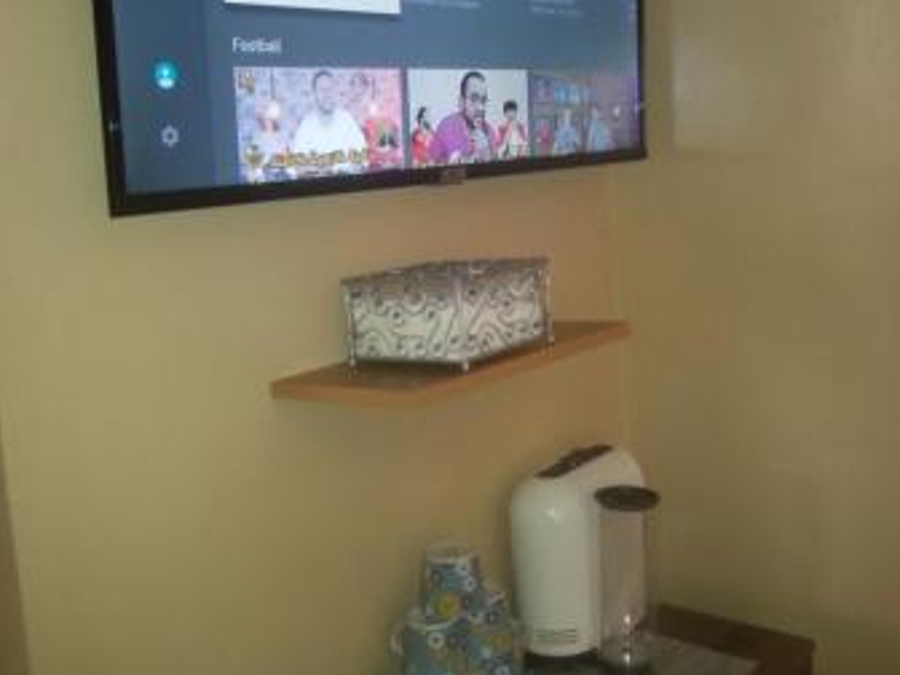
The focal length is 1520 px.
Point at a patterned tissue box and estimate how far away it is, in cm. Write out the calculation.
Location: (448, 312)
Edges: (346, 322), (547, 298)
Span in pixels = sqrt((547 - 346)^2 + (322 - 298)^2) = 202 px
Real span: about 21.1 cm
Distance from the camera = focal length * real span / span in pixels = 1520 * 21.1 / 202 = 158.8 cm
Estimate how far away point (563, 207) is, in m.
2.034
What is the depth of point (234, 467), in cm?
154.5
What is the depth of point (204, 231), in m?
1.523
